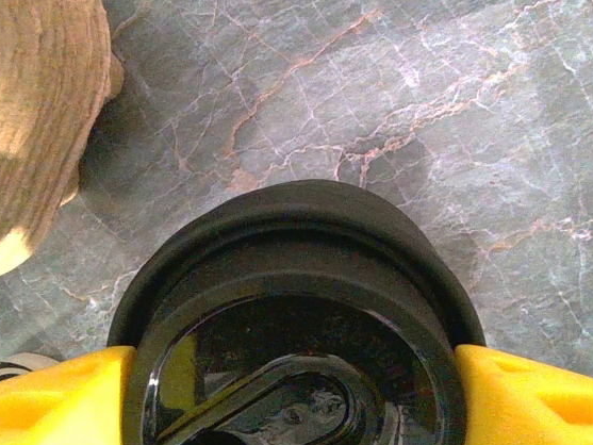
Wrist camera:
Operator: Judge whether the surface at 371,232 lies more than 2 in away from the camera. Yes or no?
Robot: yes
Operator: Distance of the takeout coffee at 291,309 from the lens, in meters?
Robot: around 0.080 m
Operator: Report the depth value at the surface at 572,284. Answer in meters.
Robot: around 0.129 m
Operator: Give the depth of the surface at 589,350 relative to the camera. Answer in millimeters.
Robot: around 130 mm
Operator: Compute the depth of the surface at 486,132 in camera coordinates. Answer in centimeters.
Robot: around 12.8 cm
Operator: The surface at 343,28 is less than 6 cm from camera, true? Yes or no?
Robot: no
